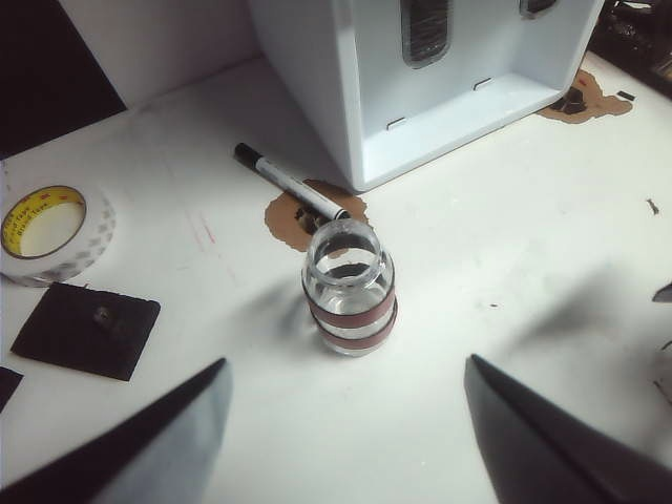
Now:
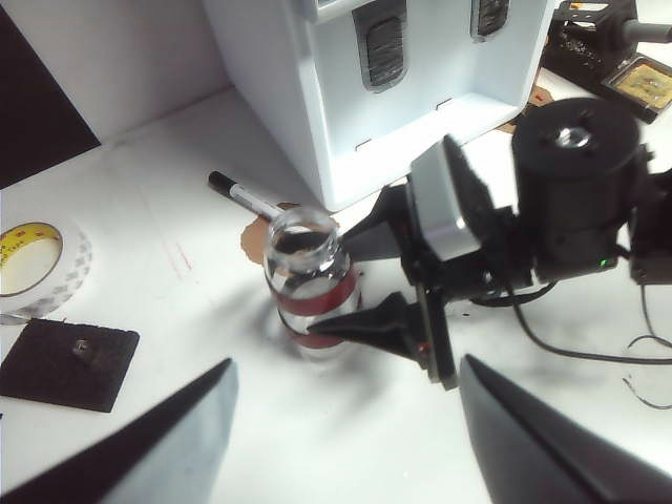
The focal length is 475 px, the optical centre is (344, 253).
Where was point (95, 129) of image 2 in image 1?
[121, 94]
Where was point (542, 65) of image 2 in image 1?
[589, 48]
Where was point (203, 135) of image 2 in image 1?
[230, 105]
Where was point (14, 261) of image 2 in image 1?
[37, 224]
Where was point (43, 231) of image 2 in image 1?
[67, 195]
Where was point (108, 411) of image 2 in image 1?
[127, 379]
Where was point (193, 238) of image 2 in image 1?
[217, 211]
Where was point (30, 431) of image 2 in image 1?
[49, 394]
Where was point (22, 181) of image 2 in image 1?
[48, 143]
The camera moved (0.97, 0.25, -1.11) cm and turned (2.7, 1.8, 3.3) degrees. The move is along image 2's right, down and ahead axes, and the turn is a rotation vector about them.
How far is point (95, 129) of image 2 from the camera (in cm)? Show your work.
Match in image 1: (121, 94)
Lens distortion: small
With the camera's turn undone = (121, 94) rotated by (-2.7, -1.8, -3.3) degrees = (98, 130)
Shift in x = 98 − 95 = 3 px, too small to triangulate
Estimated depth ≈ 55.6 cm
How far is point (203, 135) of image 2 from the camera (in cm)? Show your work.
Match in image 1: (230, 105)
Lens distortion: small
With the camera's turn undone = (230, 105) rotated by (-2.7, -1.8, -3.3) degrees = (208, 135)
Shift in x = 208 − 203 = 5 px, too small to triangulate
Estimated depth ≈ 55.4 cm
